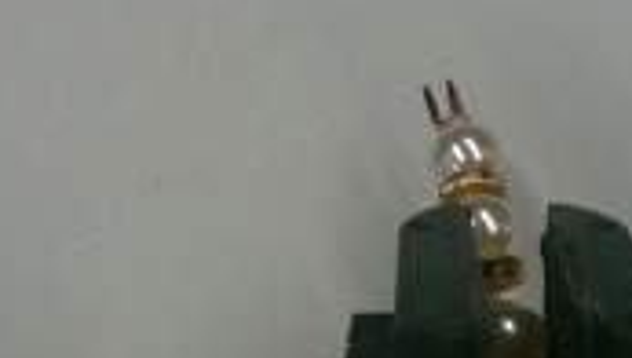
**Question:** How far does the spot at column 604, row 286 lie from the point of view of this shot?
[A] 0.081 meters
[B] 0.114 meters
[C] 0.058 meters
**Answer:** A

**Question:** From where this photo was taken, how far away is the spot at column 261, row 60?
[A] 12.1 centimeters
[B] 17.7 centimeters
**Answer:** B

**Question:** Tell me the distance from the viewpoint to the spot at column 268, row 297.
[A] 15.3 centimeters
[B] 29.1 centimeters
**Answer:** A

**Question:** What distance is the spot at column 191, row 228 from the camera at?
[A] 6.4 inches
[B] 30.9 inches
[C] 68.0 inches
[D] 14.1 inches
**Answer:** A

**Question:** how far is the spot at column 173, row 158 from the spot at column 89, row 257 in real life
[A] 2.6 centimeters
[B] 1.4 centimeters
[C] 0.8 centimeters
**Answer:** A

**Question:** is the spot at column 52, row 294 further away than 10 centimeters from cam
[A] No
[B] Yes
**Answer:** B

